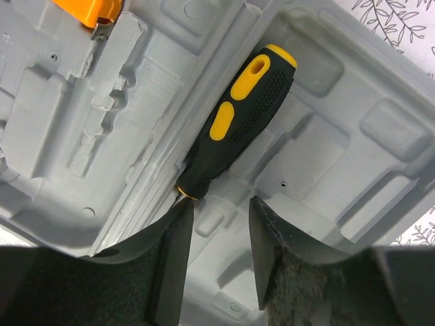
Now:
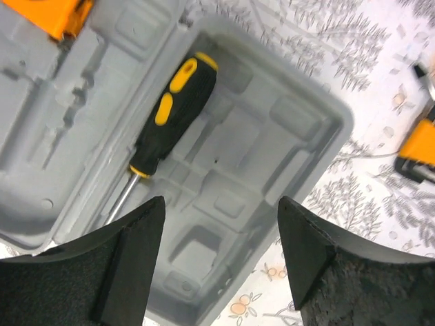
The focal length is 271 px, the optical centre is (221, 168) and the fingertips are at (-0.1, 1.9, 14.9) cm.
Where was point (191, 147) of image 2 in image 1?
[254, 166]
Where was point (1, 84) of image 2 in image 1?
[31, 83]
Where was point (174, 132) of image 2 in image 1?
[233, 149]
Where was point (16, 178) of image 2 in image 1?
[55, 184]
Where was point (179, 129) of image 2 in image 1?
[240, 145]
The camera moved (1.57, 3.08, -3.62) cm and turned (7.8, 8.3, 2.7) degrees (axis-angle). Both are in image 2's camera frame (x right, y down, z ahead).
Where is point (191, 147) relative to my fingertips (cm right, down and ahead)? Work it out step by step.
Match in image 1: (254, 166)
Lens distortion: small
With the camera's turn undone = (254, 166) rotated by (-7.8, -8.3, -2.7) degrees = (215, 202)
Disparity in y = 202 - 147 = 55 px
Pixels from centre = 202 - 168 = 34 px
Depth = (focal length · move down - pixels from centre · move ahead) / disparity = (271 · 3.08 - 34 · (-3.62)) / 55 = (834.68 - (-123.08)) / 55 = 957.76 / 55 = 17.4 cm
Right of the camera = (x - centre x) · depth / focal length = (191 - 221) · 17.4 / 271 = -1.9 cm
Down from the camera = (y - centre y) · depth / focal length = (147 - 168) · 17.4 / 271 = -1.3 cm
Offset = (right, down, depth) - fingertips = (-1.9, -1.3, 17.4) - (-0.1, 1.9, 14.9) = (-1.8, -3.2, 2.5) cm
Is that point where the fingertips would close? no
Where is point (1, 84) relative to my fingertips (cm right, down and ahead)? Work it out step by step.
Match in image 1: (31, 83)
Lens distortion: small
With the camera's turn undone = (31, 83) rotated by (-7.8, -8.3, -2.7) degrees = (-30, 125)
Disparity in y = 125 - 84 = 41 px
Pixels from centre = 125 - 168 = -43 px
Depth = (focal length · move down - pixels from centre · move ahead) / disparity = (271 · 3.08 - (-43) · (-3.62)) / 41 = (834.68 - 155.66) / 41 = 679.02 / 41 = 16.6 cm
Right of the camera ≈ -13.7 cm
Down from the camera ≈ -5.2 cm
Offset = (right, down, depth) - fingertips = (-13.7, -5.2, 16.6) - (-0.1, 1.9, 14.9) = (-13.6, -7.1, 1.7) cm
Is that point where the fingertips would close? no
